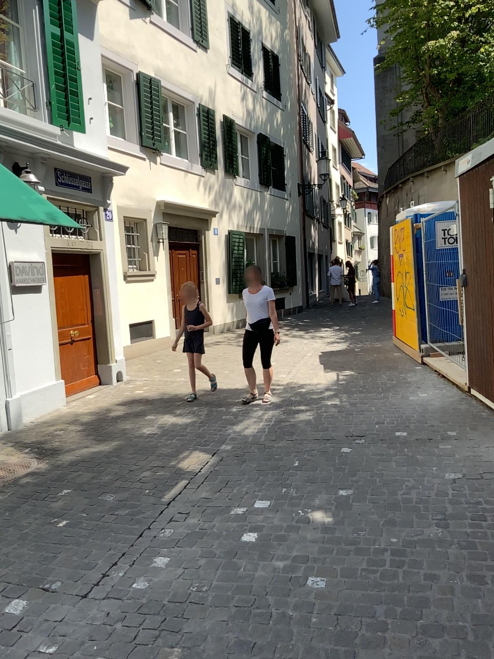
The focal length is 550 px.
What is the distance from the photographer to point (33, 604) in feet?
8.87

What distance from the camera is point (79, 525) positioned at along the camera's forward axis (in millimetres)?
3525

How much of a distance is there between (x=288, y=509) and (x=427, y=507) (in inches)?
34.0

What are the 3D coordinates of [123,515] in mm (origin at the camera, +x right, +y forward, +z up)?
(-827, 3646, -1243)

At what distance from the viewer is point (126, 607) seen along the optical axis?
8.64ft

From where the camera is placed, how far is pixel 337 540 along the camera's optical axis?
3.09 m

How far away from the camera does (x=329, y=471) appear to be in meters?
4.14

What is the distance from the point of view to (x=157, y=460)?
4641 mm

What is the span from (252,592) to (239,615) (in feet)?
0.58

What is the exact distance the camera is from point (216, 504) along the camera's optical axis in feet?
12.2

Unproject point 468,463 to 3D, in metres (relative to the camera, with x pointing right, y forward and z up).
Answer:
(1.61, 4.01, -0.99)

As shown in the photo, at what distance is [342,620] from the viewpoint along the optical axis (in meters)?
2.41

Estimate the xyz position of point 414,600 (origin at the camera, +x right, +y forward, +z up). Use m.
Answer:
(0.76, 2.50, -1.24)

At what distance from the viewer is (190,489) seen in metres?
4.01
